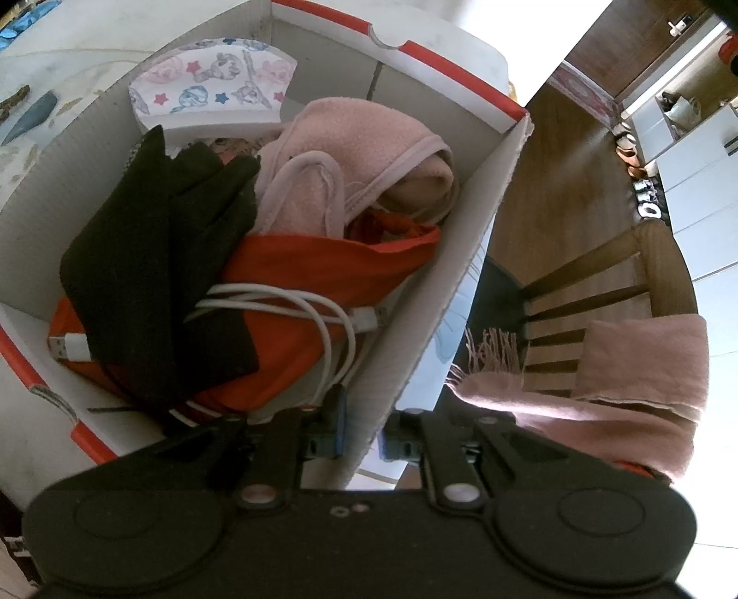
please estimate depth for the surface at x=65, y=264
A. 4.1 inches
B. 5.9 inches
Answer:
A. 4.1 inches
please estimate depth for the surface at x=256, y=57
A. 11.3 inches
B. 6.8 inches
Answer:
B. 6.8 inches
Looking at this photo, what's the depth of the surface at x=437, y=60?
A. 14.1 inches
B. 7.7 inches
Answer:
B. 7.7 inches
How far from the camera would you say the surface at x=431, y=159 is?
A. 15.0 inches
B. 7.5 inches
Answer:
B. 7.5 inches
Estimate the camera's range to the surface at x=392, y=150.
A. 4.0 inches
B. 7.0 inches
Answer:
B. 7.0 inches
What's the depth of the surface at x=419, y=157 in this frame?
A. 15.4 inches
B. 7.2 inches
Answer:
B. 7.2 inches
